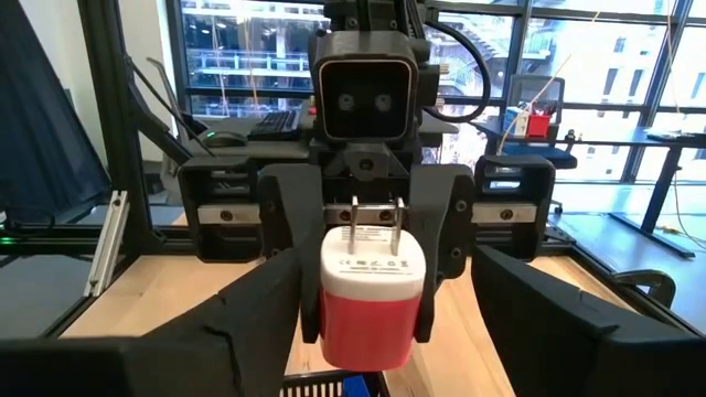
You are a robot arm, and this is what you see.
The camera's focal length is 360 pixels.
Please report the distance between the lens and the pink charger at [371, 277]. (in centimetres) ~9.1 centimetres
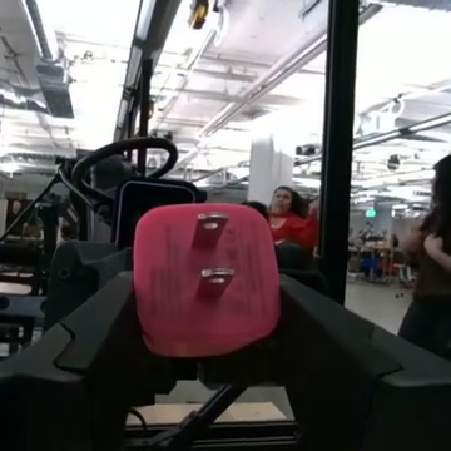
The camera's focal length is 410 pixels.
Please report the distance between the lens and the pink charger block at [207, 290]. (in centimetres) ~9.7 centimetres
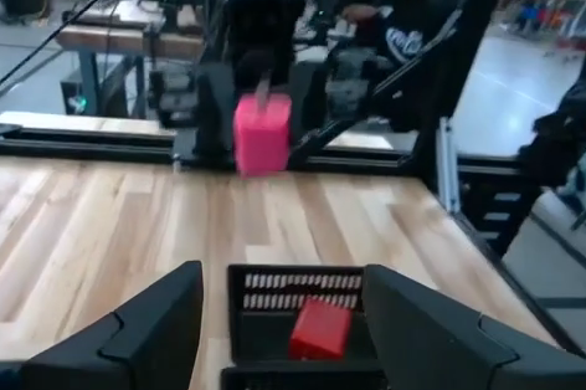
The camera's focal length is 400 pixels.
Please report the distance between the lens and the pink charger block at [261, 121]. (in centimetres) ~25.4 centimetres
